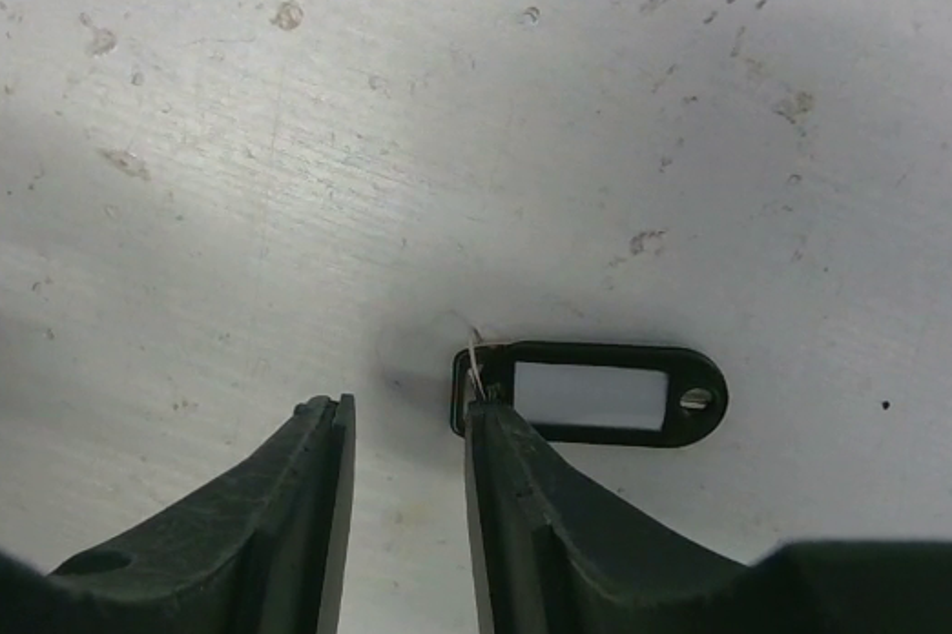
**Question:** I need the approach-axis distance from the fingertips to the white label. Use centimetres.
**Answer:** The white label is 0.9 centimeters ahead.

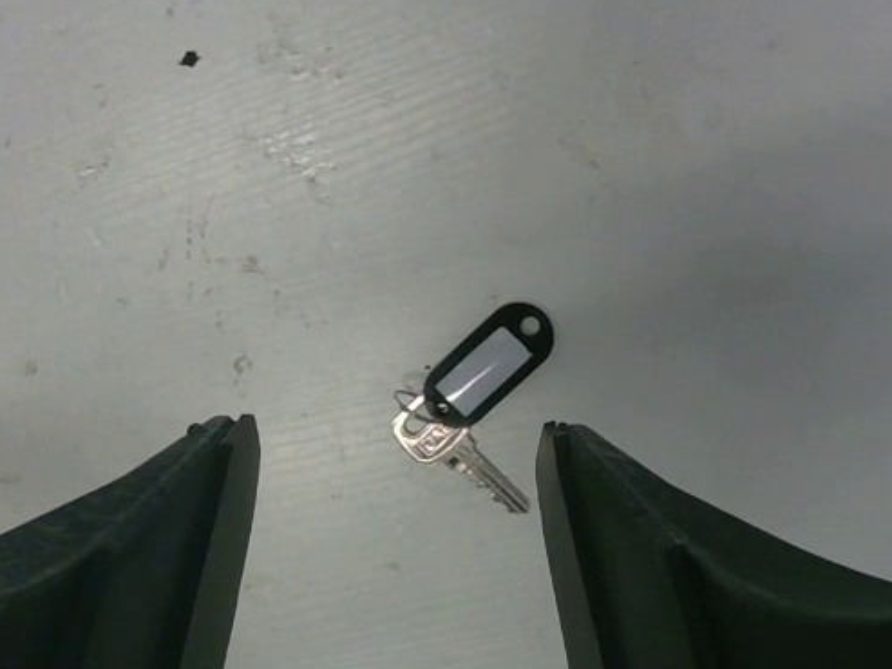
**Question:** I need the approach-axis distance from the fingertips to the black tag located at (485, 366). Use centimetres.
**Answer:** The black tag located at (485, 366) is 7.3 centimeters ahead.

